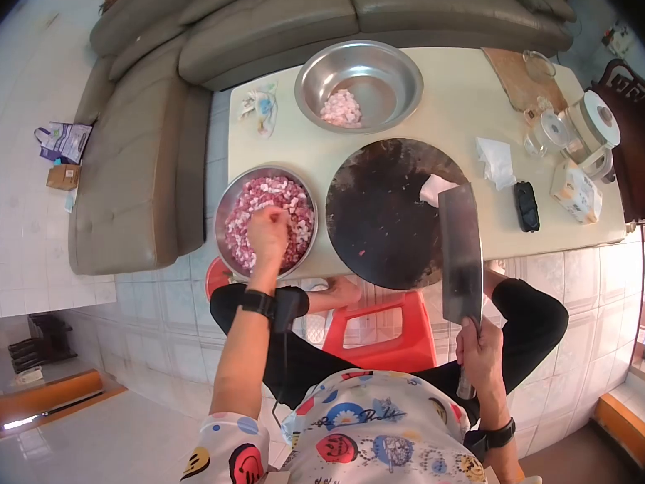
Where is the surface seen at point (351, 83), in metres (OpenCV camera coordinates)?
(0.077, -0.410, 0.566)

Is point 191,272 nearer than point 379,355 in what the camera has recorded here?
No

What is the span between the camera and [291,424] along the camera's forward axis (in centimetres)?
38.3

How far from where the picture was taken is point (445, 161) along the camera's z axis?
474 mm

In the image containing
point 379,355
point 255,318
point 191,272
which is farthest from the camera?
point 191,272

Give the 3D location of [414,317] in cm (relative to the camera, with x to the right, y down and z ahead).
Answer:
(25.6, 20.6, 65.6)

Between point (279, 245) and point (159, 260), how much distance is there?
67.9 centimetres

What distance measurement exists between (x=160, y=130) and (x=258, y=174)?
65.9 cm

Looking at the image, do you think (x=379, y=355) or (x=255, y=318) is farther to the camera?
(x=379, y=355)

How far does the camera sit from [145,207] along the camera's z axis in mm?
817

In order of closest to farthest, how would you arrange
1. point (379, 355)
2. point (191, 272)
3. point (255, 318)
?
point (255, 318)
point (379, 355)
point (191, 272)

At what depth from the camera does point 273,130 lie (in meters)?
0.623

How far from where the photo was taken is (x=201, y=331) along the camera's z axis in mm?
1196

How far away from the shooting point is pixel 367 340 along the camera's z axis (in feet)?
3.269

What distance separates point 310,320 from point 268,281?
67.6 centimetres

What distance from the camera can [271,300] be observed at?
1.316ft

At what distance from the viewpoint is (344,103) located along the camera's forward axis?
0.545 metres

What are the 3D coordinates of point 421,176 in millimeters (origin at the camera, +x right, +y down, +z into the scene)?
(204, -135, 487)

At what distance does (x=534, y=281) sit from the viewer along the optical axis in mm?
826

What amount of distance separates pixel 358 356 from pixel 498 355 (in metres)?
0.332

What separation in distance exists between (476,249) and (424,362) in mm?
298

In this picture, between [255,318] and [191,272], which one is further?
[191,272]

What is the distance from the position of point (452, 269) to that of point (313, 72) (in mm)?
525
